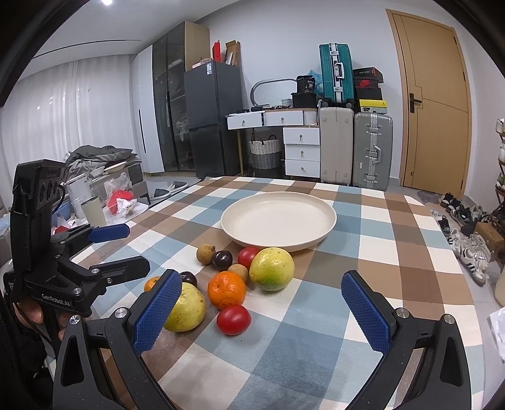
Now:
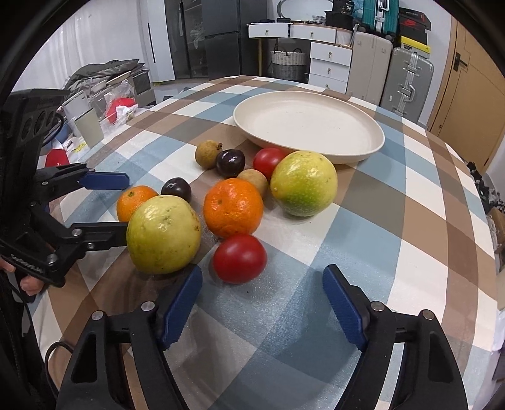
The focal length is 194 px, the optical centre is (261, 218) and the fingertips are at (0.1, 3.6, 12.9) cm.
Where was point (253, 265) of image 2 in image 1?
[243, 322]
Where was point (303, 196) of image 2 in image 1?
[270, 277]
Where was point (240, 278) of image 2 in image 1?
[235, 331]
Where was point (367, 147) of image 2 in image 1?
[323, 231]
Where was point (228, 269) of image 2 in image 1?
[227, 326]
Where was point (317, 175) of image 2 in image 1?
[277, 263]
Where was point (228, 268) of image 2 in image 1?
[226, 325]
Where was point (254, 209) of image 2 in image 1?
[240, 289]
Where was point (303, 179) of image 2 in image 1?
[267, 267]
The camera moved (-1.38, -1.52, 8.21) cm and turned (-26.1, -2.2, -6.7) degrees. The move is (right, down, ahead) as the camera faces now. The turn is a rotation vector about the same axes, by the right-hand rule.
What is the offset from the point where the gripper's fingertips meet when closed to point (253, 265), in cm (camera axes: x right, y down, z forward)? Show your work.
In image 1: (243, 322)
Lens distortion: too large to triangulate
Depth by eye ≈ 11.7 cm
Right of the camera = (x − centre x) × depth ÷ focal length = (253 − 261) × 11.7 ÷ 194 = -0.5 cm
Down from the camera = (y − centre y) × depth ÷ focal length = (265 − 218) × 11.7 ÷ 194 = 2.8 cm
From the fingertips = (right, down, depth) − fingertips = (-0.5, 2.8, 11.7) − (0.1, 3.6, 12.9) = (-0.6, -0.8, -1.2) cm
If I closed now, would that point be between the fingertips? maybe
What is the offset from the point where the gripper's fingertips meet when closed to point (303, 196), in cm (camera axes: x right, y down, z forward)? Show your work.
In image 1: (270, 277)
Lens distortion: too large to triangulate
Depth by eye ≈ 13.2 cm
Right of the camera = (x − centre x) × depth ÷ focal length = (303 − 261) × 13.2 ÷ 194 = 2.9 cm
Down from the camera = (y − centre y) × depth ÷ focal length = (196 − 218) × 13.2 ÷ 194 = -1.5 cm
From the fingertips = (right, down, depth) − fingertips = (2.9, -1.5, 13.2) − (0.1, 3.6, 12.9) = (2.8, -5.1, 0.3) cm
If I closed now, would that point be between the fingertips? no
